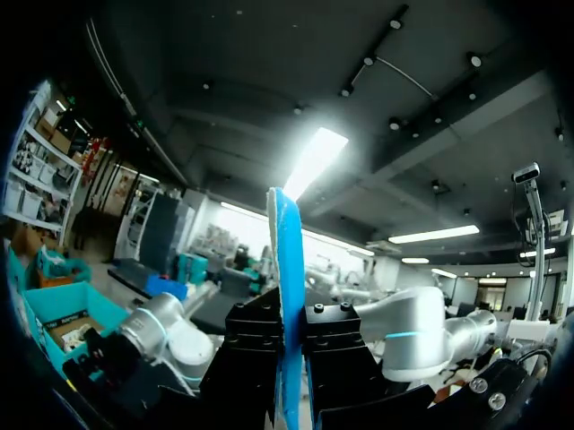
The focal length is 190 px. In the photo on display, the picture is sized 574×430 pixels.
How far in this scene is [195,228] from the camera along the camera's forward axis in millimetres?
5220

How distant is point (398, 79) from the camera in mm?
1311

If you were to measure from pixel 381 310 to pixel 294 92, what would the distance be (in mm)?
2514

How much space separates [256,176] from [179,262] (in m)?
3.232

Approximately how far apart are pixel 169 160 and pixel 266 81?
10.971 ft

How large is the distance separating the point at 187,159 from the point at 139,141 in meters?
1.471

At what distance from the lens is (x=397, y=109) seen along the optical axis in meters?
1.679

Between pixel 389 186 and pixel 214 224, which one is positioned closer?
pixel 389 186

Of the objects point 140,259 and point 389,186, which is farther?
point 389,186

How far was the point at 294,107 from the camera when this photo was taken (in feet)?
7.513

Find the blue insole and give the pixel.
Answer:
(289,260)

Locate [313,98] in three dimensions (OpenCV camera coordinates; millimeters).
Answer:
(269, -1543, 2051)

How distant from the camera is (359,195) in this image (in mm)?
3891

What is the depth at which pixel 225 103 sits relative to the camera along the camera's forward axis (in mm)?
2498

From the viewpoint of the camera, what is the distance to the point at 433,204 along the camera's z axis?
2.886 metres

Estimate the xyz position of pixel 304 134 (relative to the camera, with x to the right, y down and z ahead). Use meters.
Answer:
(0.190, -1.325, 2.735)

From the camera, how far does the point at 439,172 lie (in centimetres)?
232.3

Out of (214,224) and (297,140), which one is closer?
(297,140)
